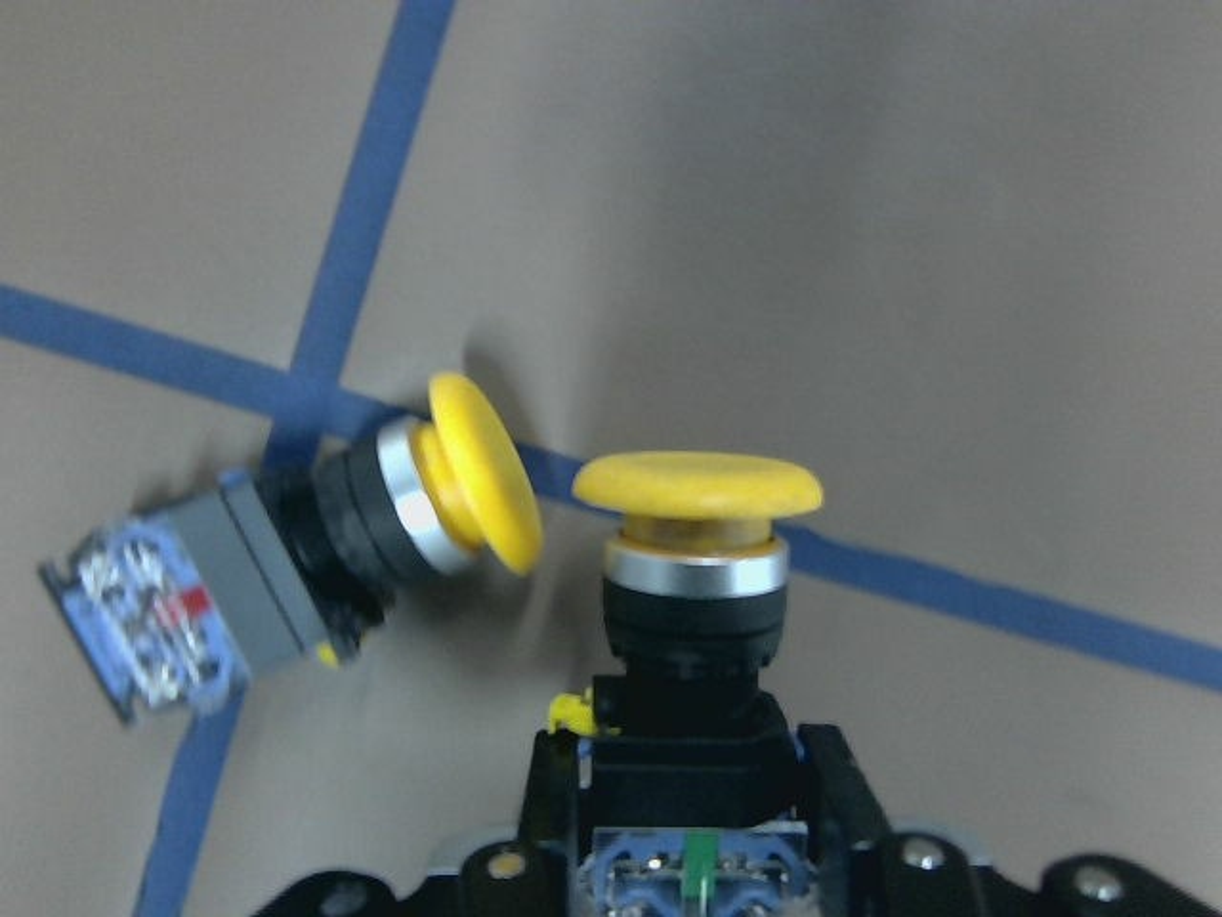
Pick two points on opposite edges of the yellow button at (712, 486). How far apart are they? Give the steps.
Real size ≈ 3.8 cm
Endpoints: (573, 483), (821, 489)
Size in the image = sqrt((821 - 573)^2 + (489 - 483)^2) = 248 px
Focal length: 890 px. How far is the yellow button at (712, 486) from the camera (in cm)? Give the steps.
Distance = focal length * real size / size in the image = 890 * 3.8 / 248 = 13.6 cm
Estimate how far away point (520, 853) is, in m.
0.113
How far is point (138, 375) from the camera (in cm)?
17.2
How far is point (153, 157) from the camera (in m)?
0.170
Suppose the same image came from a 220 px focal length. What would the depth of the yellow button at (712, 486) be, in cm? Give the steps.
Distance = focal length * real size / size in the image = 220 * 3.8 / 248 = 3.4 cm
